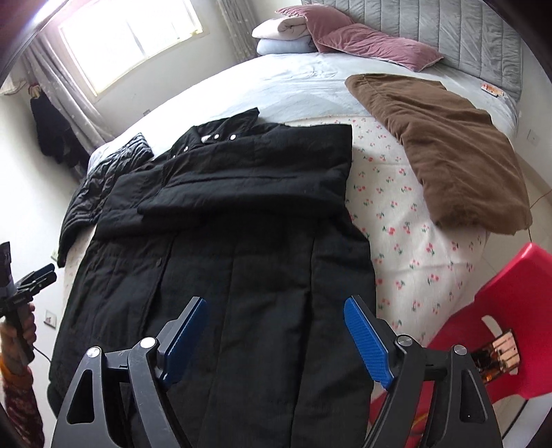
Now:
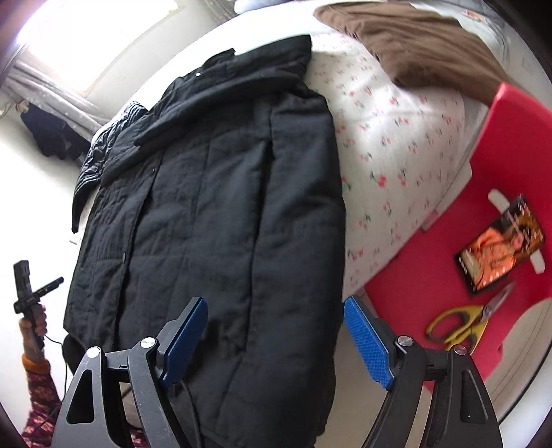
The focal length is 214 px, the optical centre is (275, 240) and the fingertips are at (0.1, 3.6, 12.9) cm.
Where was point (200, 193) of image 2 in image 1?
[225, 325]
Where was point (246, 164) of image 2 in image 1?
[280, 314]
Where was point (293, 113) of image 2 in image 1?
[337, 263]
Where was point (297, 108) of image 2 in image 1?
[342, 256]
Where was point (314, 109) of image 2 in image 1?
[359, 261]
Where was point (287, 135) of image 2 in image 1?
[330, 296]
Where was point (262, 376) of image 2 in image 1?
out of view
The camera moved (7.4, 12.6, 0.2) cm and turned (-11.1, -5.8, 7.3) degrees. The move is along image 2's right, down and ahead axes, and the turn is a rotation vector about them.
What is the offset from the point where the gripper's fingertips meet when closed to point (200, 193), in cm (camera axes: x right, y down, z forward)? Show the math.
Same point in image 1: (225, 325)
Lens distortion: too large to triangulate
Estimated depth: about 26.9 cm
Right of the camera: about -10.0 cm
Down from the camera: about -6.3 cm
Offset = (right, down, depth) - fingertips = (-10.0, -6.3, 26.9) - (0.1, 3.6, 12.9) = (-10.1, -9.9, 14.0) cm
Between the fingers? no
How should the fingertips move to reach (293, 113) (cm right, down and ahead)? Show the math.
Same point in image 1: (337, 263)
Lens distortion: too large to triangulate
Estimated depth: about 22.8 cm
Right of the camera: about 2.2 cm
Down from the camera: about -15.6 cm
Offset = (right, down, depth) - fingertips = (2.2, -15.6, 22.8) - (0.1, 3.6, 12.9) = (2.1, -19.2, 9.9) cm
Between the fingers? no
